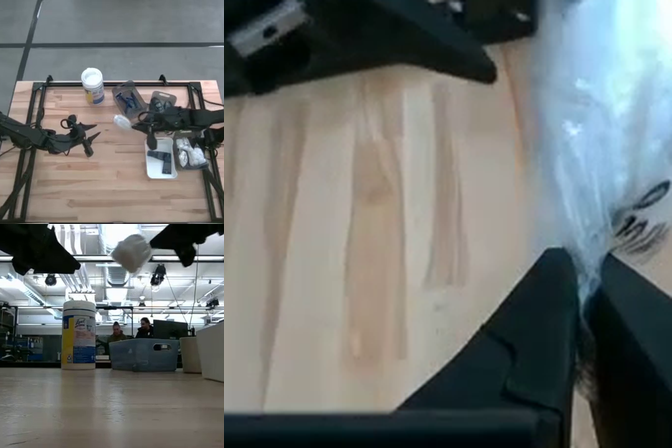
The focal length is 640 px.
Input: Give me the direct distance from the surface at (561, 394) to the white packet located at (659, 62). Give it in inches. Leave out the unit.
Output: 2.5
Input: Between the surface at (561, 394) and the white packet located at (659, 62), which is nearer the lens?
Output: surface at (561, 394)
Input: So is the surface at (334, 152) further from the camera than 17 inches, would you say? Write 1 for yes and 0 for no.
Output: 1
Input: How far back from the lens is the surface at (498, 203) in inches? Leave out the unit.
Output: 18.5
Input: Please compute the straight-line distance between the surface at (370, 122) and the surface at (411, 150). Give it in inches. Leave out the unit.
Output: 2.4
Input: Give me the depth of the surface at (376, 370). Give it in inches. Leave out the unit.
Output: 15.7
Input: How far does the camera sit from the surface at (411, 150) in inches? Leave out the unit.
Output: 20.9
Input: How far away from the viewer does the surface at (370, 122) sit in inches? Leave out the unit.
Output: 22.4
